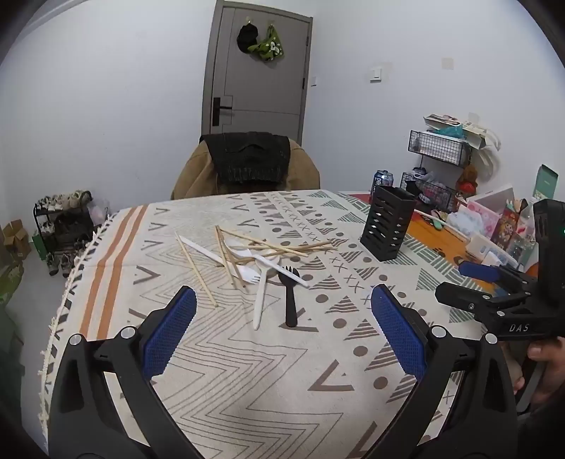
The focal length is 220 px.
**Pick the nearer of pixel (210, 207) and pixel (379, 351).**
pixel (379, 351)

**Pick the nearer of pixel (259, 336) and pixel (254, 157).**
pixel (259, 336)

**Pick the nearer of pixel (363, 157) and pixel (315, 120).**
pixel (363, 157)

